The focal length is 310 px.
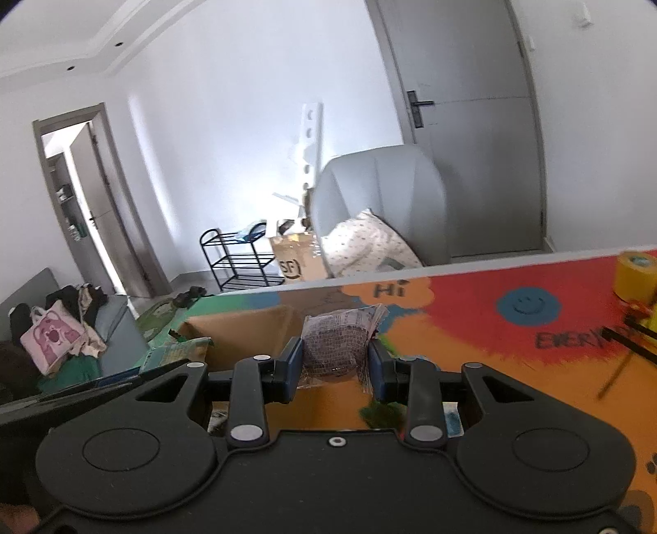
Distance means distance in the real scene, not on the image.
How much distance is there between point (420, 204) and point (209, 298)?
27.00 inches

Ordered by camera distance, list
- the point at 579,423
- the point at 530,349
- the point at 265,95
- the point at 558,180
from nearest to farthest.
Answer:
the point at 579,423
the point at 530,349
the point at 558,180
the point at 265,95

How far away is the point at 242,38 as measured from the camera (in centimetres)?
156.5

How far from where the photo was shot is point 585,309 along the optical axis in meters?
0.300

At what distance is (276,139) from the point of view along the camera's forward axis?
1.883 meters

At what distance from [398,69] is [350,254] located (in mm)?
1264

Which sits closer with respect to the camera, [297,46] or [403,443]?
[403,443]

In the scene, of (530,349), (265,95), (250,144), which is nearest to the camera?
(530,349)

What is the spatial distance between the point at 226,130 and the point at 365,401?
2.166m

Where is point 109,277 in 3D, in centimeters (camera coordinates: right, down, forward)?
(-285.9, 7.4, 304.7)

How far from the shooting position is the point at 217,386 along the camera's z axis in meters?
0.085

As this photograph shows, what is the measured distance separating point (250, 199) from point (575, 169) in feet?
6.806

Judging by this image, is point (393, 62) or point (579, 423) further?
point (393, 62)

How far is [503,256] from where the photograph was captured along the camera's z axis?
1.832m

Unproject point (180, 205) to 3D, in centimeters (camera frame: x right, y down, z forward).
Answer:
(-137.5, -58.1, 239.3)

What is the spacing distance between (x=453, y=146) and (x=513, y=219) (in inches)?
23.52

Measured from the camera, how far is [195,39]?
5.299 feet

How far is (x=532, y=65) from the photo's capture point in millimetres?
1154

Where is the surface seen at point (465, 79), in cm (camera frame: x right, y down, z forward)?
(73.0, -109.7, 138.3)

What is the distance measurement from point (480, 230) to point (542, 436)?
1.983 meters

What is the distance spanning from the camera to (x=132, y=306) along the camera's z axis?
2.604 meters

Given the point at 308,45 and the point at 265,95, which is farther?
the point at 265,95

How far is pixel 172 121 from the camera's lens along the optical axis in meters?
2.011
